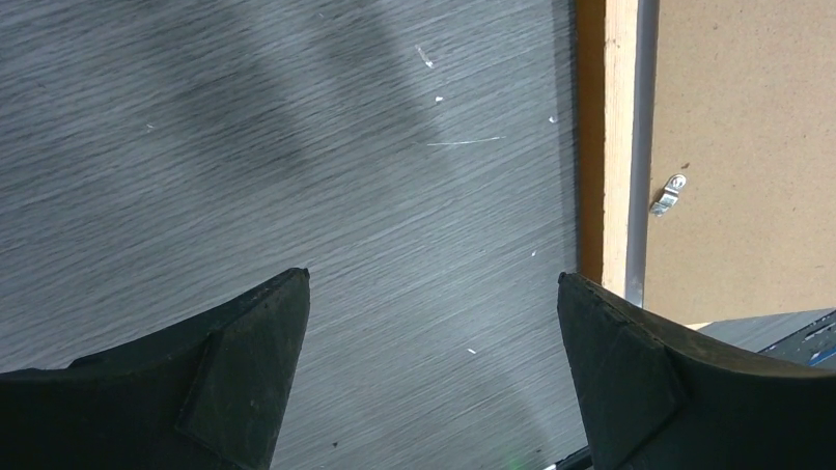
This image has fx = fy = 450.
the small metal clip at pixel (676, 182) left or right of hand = Right
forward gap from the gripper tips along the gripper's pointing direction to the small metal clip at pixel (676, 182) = 7.9 cm
